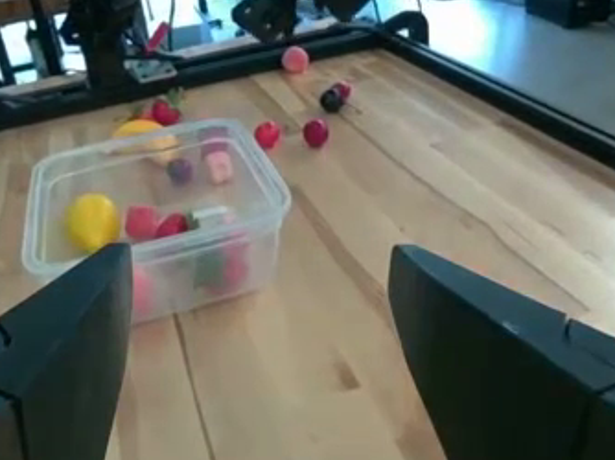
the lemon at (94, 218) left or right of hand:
left
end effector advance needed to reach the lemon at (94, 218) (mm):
314
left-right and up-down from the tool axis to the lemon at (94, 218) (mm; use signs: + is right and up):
-106, -137
